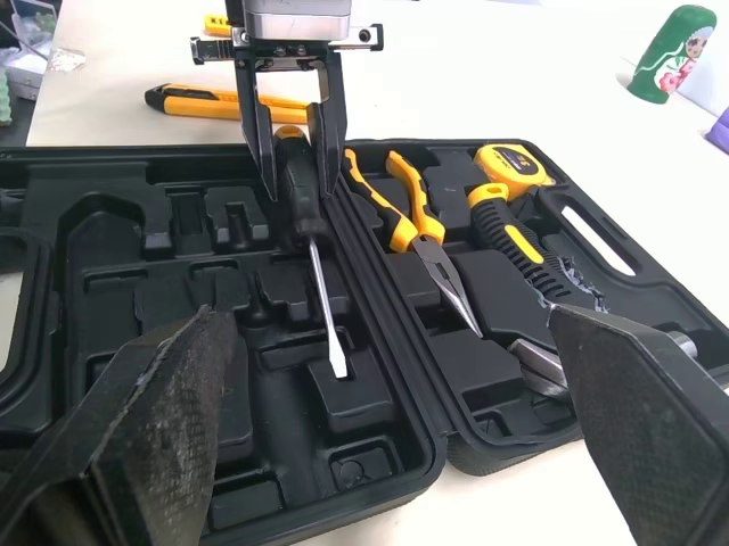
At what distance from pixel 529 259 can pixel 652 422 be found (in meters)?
0.202

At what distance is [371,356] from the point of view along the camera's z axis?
0.659ft

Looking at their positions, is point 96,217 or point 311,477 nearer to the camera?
point 311,477

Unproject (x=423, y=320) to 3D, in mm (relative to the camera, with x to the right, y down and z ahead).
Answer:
(30, 23, 231)

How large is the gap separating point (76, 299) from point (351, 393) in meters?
0.134

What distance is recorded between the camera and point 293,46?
0.776 ft

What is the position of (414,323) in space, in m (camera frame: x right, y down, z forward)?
(0.023, 0.023, 0.210)

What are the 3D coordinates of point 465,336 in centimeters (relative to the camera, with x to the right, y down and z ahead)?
(4.8, 2.9, 21.2)

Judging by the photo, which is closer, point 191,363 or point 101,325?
point 191,363

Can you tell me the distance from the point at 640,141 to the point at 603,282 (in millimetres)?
319

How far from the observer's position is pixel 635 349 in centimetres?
6.9

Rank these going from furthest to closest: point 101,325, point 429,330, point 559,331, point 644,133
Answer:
point 644,133 > point 429,330 > point 101,325 > point 559,331

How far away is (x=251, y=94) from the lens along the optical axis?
239 mm

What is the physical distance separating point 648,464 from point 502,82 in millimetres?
549

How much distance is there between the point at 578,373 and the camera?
88 mm

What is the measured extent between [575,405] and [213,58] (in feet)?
0.796

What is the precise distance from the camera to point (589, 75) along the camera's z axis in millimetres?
617

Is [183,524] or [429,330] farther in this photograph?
[429,330]

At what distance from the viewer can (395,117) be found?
0.418m

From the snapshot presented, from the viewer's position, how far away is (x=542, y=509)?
18.0 cm

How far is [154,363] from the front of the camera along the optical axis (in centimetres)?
6.7

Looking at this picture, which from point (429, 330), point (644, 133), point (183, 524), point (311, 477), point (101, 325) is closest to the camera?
point (183, 524)

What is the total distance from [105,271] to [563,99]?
525 mm
